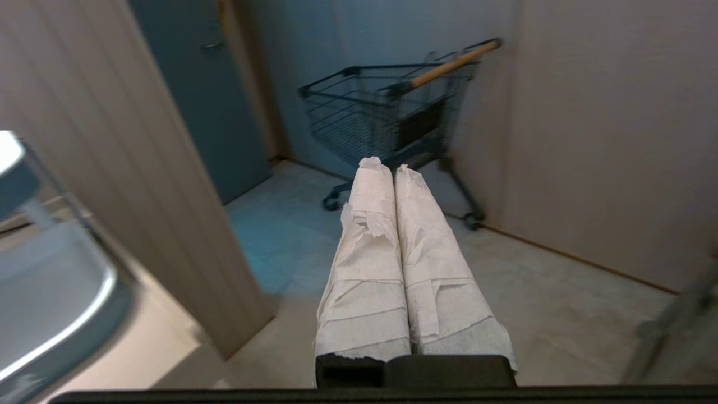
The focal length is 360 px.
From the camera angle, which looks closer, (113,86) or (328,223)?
(113,86)

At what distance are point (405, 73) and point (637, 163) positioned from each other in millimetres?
952

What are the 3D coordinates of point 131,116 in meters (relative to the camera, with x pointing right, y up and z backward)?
(-0.615, 0.237, -0.983)

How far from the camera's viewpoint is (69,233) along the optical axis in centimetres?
74.2

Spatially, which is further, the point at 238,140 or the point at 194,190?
the point at 238,140

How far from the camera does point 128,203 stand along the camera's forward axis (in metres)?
1.05

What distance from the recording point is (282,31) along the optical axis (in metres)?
2.02

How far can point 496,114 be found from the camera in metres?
1.50

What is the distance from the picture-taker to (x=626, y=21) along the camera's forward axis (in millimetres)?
1068

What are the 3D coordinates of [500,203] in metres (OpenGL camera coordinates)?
(0.653, 0.003, -1.731)

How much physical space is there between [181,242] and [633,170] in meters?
1.56

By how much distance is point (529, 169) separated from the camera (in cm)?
153.8

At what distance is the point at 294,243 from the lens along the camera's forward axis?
6.461ft

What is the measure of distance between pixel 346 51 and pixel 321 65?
224mm

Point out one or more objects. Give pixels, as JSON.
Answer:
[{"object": "shopping cart", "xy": [392, 106]}]

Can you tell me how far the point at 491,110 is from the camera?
4.922ft

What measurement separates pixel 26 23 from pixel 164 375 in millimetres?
817

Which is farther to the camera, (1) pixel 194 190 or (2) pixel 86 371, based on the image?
(1) pixel 194 190
